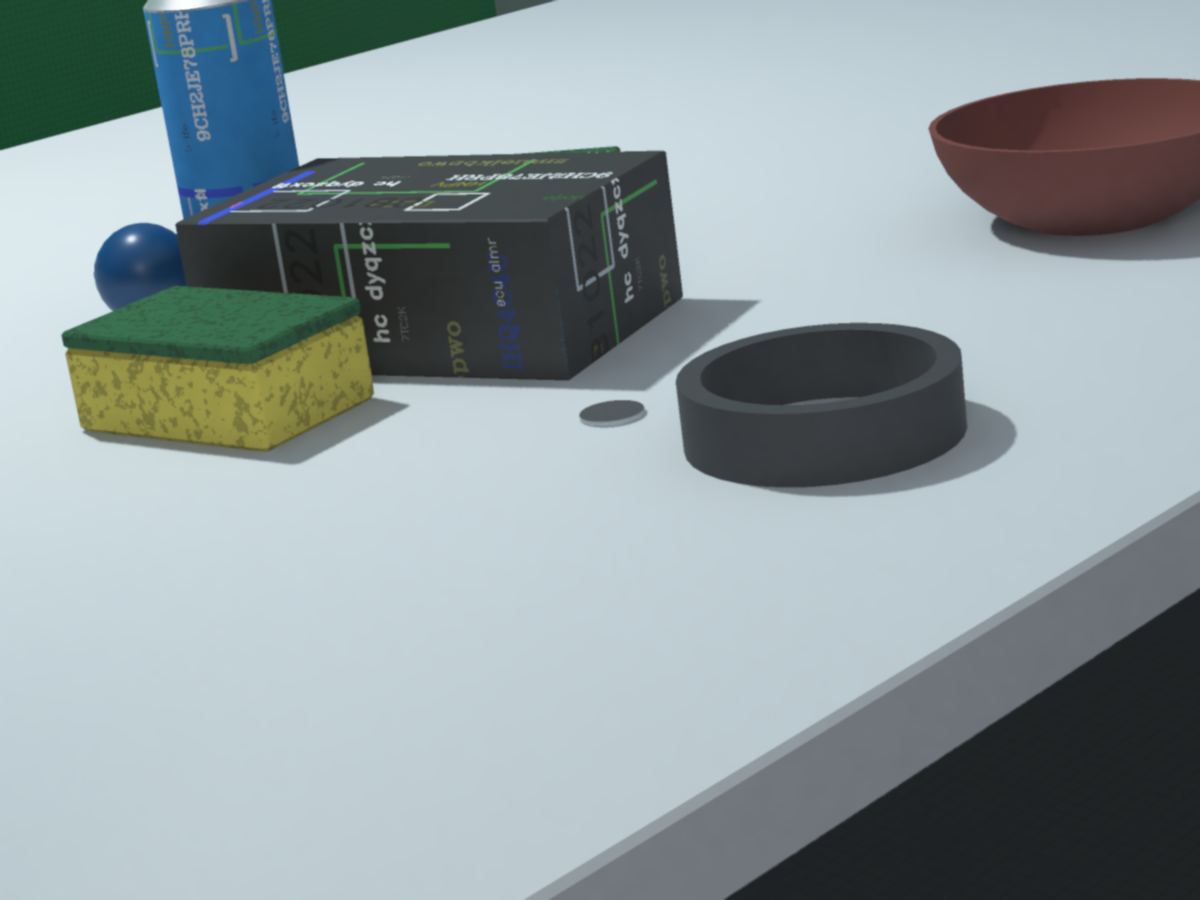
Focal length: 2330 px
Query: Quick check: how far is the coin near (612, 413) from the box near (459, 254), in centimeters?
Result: About 9.4 centimeters
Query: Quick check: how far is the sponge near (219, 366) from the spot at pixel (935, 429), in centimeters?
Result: About 25.3 centimeters
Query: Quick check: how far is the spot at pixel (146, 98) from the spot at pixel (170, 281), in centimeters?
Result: About 328.0 centimeters
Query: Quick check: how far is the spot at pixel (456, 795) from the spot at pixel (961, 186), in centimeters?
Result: About 47.8 centimeters
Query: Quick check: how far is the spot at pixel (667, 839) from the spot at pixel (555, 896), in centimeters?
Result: About 3.5 centimeters
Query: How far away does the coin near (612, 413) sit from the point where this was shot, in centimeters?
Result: About 79.8 centimeters
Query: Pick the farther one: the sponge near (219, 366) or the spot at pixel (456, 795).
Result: The sponge near (219, 366)
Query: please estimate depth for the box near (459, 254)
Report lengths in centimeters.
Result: About 84.7 centimeters
